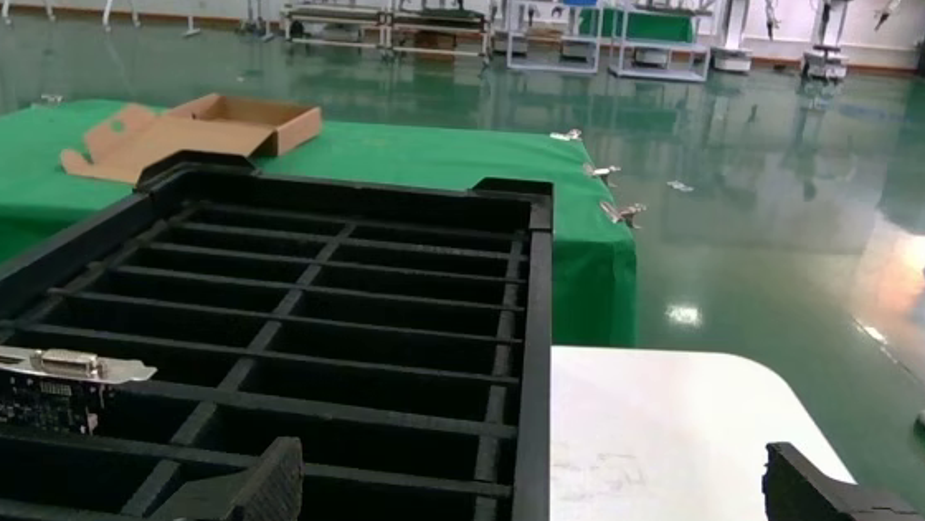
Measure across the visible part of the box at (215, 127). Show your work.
Physical span ≈ 45.7 cm
Edge pixels: (59, 159), (314, 107)
Span in the image = sqrt((314 - 59)^2 + (159 - 107)^2) = 260 px
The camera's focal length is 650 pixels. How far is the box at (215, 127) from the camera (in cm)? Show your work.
Depth = focal length * physical span / span in the image = 650 * 45.7 / 260 = 114.3 cm
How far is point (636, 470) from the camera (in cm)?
43.2
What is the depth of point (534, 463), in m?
0.268
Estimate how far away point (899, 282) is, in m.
2.641
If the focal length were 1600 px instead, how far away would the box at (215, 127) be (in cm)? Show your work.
Depth = focal length * physical span / span in the image = 1600 * 45.7 / 260 = 281.2 cm
